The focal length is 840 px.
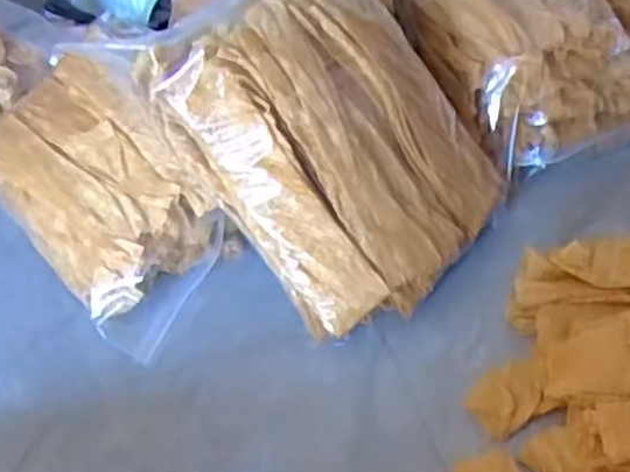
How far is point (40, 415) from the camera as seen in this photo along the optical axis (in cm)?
95.1

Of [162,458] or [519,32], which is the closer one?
[162,458]

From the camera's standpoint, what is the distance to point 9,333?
1.052 m

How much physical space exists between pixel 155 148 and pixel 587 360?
22.55 inches

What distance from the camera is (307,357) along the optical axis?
99.0cm

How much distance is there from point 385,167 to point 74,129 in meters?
0.415

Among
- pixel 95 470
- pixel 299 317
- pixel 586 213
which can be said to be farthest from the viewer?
pixel 586 213

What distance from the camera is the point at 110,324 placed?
102.3cm

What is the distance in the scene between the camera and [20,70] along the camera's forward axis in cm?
130.0

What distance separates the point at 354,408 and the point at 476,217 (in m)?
0.284

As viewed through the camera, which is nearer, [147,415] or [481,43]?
[147,415]

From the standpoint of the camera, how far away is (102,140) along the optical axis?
106.9 cm

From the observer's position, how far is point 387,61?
0.975 m

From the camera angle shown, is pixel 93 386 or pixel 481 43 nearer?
pixel 93 386

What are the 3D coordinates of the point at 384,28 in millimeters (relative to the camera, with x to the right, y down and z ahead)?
(82, -244, 979)

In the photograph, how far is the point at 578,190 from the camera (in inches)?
45.17

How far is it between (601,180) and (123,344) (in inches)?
26.73

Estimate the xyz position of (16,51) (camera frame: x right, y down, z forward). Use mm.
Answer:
(-459, -284, 1295)

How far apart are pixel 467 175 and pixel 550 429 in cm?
33.2

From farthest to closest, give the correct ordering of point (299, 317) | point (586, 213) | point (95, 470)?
point (586, 213), point (299, 317), point (95, 470)

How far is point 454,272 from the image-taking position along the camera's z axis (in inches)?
41.49

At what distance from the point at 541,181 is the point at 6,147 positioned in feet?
2.365

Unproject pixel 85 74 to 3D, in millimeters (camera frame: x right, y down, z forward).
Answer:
(-308, -218, 1128)
